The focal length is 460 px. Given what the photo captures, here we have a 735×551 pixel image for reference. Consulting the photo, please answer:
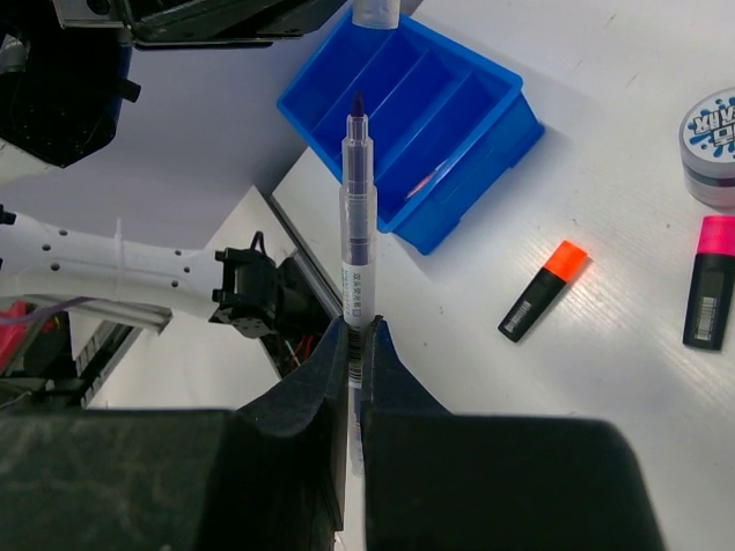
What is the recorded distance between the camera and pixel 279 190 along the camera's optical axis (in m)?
0.749

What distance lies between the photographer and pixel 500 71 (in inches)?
17.11

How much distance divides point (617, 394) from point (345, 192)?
1.127ft

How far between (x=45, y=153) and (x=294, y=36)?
183 millimetres

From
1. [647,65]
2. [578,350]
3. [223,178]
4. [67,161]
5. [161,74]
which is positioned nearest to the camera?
[67,161]

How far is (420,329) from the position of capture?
0.501 meters

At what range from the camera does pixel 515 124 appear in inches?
17.70

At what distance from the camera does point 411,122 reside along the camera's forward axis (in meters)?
0.596

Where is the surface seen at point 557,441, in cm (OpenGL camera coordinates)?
(1.4, -1.2, -3.2)

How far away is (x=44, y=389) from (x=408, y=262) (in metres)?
2.605

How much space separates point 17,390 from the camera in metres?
2.256

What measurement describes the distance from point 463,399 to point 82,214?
61.4cm

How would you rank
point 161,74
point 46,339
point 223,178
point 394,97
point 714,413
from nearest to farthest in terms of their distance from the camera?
point 714,413, point 394,97, point 161,74, point 223,178, point 46,339

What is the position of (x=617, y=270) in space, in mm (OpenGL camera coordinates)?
(221, 5, -393)

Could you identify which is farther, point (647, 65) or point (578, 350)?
point (647, 65)

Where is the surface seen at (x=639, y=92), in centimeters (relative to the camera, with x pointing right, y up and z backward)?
(26.5, 17.9, -43.0)

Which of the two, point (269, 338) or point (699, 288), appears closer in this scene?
point (699, 288)

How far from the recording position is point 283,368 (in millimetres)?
609

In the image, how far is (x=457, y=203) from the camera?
0.487m

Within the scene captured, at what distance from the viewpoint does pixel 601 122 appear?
44.5 cm

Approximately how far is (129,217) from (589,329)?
67.5cm

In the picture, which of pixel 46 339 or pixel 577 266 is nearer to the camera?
pixel 577 266

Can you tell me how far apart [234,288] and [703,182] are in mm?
434
